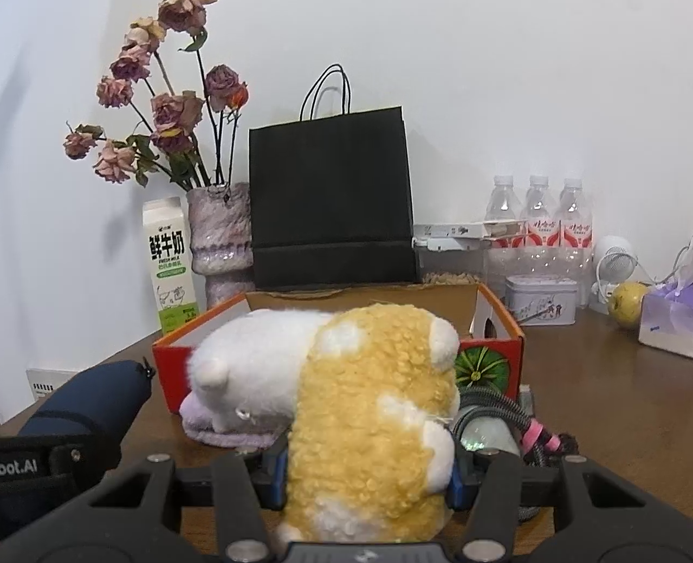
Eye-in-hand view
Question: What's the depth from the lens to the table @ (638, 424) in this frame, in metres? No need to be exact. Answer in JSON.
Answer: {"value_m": 0.26}

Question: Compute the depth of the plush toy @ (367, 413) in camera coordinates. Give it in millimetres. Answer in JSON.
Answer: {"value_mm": 104}

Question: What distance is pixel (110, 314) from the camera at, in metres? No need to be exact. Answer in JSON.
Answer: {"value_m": 0.87}

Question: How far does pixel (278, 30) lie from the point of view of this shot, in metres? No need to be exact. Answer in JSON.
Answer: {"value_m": 0.67}

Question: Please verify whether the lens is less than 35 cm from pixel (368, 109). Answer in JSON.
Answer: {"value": false}

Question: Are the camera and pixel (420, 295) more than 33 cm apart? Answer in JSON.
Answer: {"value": true}

